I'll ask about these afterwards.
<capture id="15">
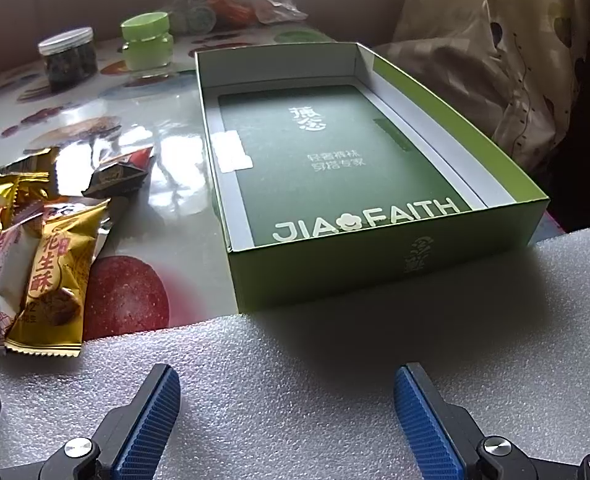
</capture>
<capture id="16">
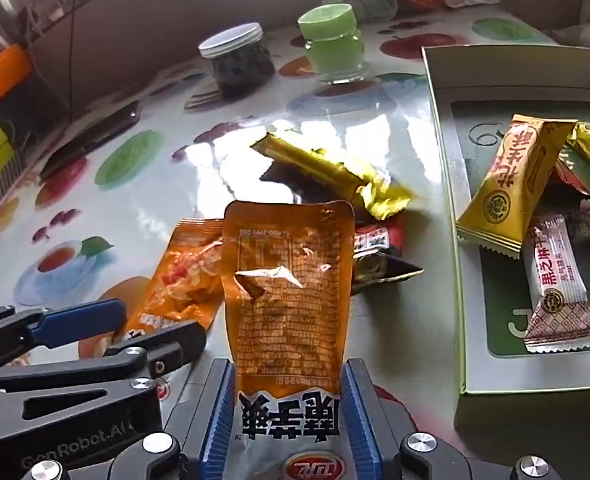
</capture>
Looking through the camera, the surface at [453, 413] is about 117 millimeters away.
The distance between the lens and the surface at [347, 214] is 150 millimeters.
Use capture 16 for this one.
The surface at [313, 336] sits 128 millimeters from the camera.
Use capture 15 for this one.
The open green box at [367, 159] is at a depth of 226 millimeters.
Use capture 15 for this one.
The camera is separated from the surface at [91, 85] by 357 millimeters.
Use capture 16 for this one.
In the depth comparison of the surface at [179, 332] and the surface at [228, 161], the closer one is the surface at [179, 332].
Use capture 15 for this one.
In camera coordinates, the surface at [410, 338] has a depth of 131 millimeters.
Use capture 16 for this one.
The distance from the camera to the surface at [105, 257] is 250 millimeters.
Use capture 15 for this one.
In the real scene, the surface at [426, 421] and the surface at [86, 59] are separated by 483 millimeters, point to point.
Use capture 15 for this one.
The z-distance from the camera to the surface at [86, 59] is 372 millimeters.
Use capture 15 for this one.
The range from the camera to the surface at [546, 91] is 491 millimeters.
